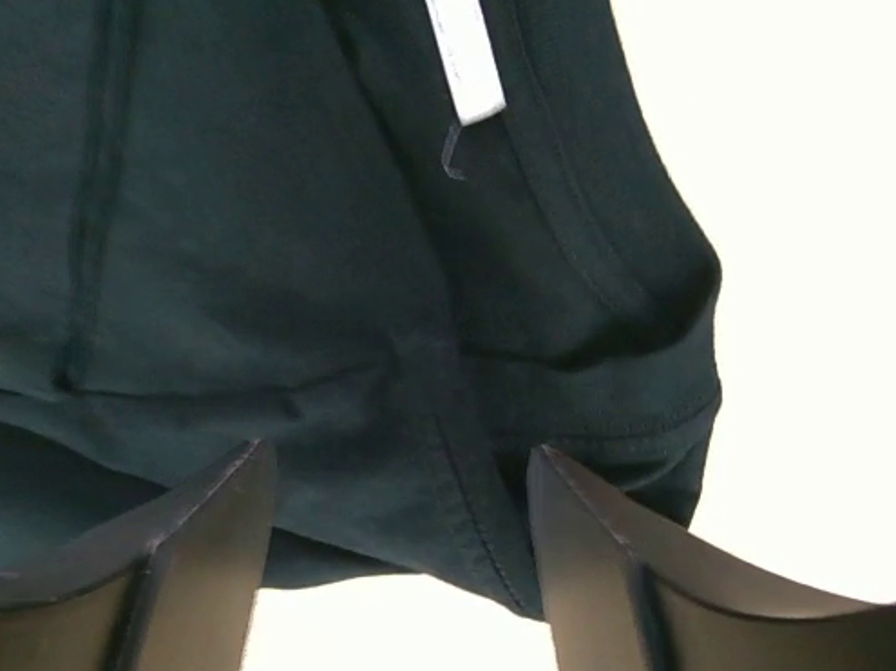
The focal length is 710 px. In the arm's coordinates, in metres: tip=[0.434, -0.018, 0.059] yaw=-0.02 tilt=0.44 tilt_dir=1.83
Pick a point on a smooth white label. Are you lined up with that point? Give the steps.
Smooth white label: pixel (457, 31)
Going straight down, the gripper lands at: (416, 387)
Error right in the image ~ 0.007 m
Error up in the image ~ 0.082 m
Image right, in the arm's axes = (cos(yaw), sin(yaw)) = (cos(-0.02), sin(-0.02)) = (1.000, -0.020)
Image up, in the arm's axes = (-sin(yaw), cos(yaw)) = (0.020, 1.000)
Move = error right * image right + error up * image up = 0.007 * (1.000, -0.020) + 0.082 * (0.020, 1.000) = (0.009, 0.082) m
New position = tip + move = (0.434, -0.018) + (0.009, 0.082) = (0.443, 0.064) m
Distance to move = sqrt(0.009**2 + 0.082**2) = 0.082 m
Lined up (within 0.02 m)? 0.082 >= 0.02, so no
